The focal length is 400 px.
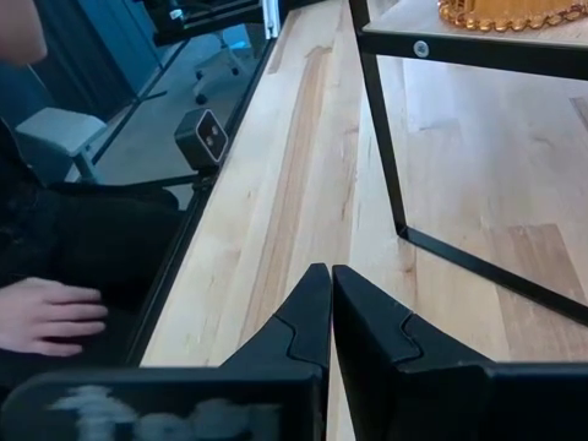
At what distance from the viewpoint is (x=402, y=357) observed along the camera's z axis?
6.1 cm

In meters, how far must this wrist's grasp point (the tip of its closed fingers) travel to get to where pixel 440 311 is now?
0.15

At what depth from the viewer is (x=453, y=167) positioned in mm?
311

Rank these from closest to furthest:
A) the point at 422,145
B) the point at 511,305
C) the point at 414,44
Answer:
the point at 414,44
the point at 511,305
the point at 422,145

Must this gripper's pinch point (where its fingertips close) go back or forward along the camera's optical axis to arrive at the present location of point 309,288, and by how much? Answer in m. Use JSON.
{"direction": "back", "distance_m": 0.021}

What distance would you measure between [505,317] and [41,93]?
97.69 inches

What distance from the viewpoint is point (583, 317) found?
0.672 feet

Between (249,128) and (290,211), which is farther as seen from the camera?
(249,128)

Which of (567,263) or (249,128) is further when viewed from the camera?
(249,128)

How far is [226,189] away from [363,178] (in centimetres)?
13.3

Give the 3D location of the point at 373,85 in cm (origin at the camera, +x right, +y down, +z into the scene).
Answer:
(4.1, -7.0, 20.5)

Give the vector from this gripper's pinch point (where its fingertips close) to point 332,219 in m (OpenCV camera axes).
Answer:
(0.018, -0.018, 0.203)

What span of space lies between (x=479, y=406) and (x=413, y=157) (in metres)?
0.31

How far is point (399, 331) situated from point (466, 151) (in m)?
0.29

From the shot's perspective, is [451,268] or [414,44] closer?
[414,44]

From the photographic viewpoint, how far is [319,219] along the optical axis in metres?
0.32

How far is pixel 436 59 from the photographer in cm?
16.4

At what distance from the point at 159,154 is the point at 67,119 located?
56.46 inches

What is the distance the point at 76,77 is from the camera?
244.5cm

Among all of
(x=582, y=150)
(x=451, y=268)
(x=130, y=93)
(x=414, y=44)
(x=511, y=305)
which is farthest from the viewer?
(x=130, y=93)

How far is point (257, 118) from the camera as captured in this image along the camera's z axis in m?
0.46

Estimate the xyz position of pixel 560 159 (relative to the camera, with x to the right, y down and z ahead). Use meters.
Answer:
(0.193, -0.044, 0.283)

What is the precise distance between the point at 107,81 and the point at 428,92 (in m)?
2.78

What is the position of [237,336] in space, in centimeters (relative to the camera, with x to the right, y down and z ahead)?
(-3.8, 7.7, 26.6)

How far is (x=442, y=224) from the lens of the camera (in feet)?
0.91

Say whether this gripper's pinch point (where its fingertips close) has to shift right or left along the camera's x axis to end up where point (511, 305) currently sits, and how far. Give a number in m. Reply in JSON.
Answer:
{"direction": "right", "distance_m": 0.111}

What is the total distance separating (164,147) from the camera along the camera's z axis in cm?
227.3
